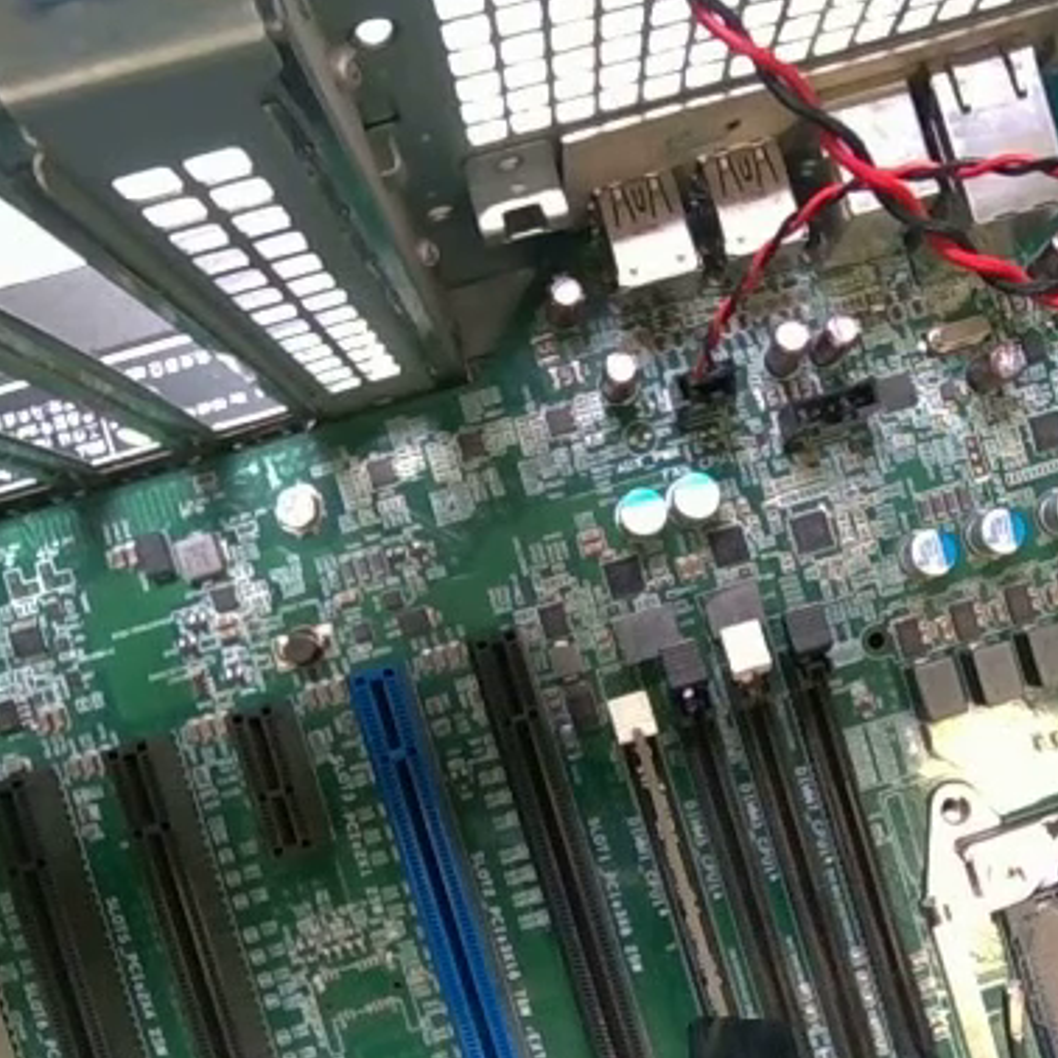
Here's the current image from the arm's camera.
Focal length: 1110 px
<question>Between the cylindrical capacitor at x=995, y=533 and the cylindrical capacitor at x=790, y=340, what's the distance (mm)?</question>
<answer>around 47 mm</answer>
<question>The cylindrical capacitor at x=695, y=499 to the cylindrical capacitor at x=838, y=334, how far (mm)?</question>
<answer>around 36 mm</answer>
